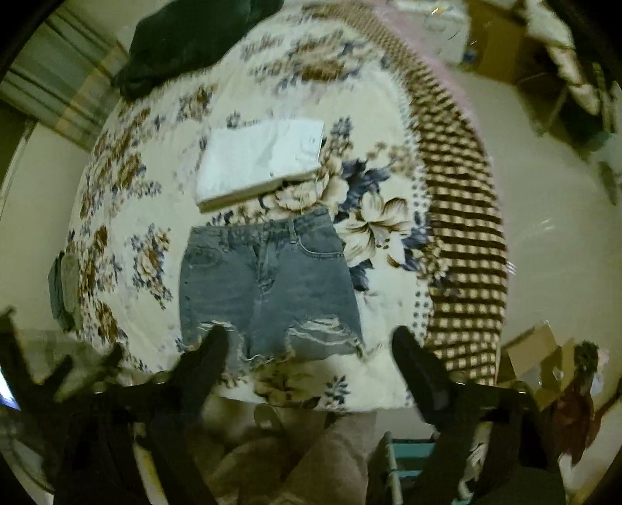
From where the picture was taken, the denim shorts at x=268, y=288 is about 50.8 centimetres away.
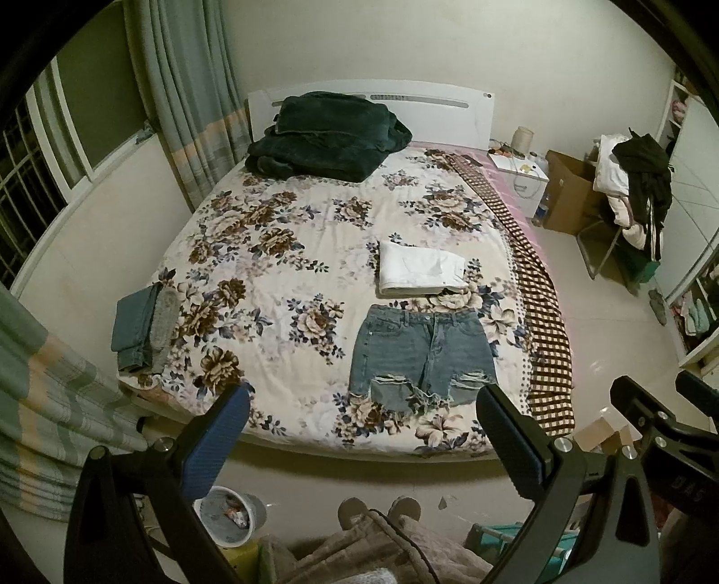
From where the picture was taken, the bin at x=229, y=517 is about 78.0 centimetres away.
